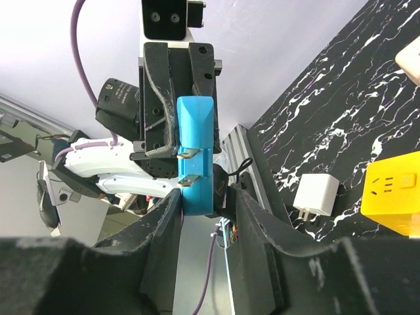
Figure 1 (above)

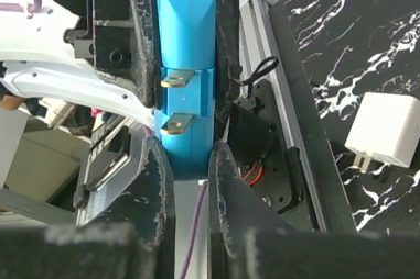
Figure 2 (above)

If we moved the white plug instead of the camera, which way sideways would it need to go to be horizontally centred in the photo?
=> Left.
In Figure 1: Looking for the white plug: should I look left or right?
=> Right.
